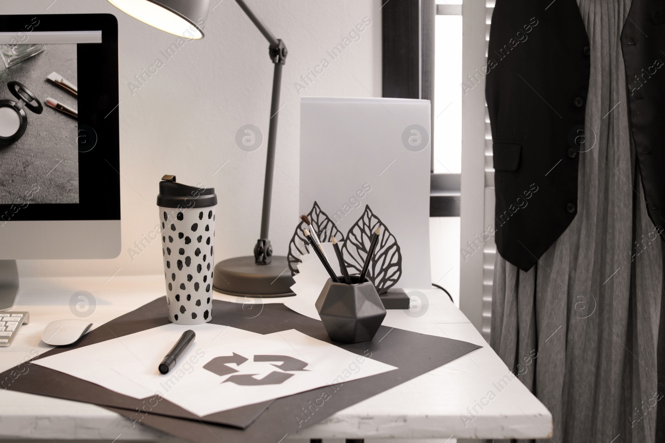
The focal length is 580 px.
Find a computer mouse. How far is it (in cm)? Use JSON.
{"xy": [65, 331], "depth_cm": 79.2}
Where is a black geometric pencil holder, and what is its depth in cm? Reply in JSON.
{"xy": [350, 310], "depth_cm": 77.3}
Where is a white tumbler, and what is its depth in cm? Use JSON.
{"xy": [188, 250], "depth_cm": 85.8}
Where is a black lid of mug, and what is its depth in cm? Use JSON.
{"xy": [183, 195], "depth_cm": 85.6}
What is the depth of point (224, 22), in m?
1.20
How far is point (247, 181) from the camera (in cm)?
124.2
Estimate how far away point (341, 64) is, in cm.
122.2
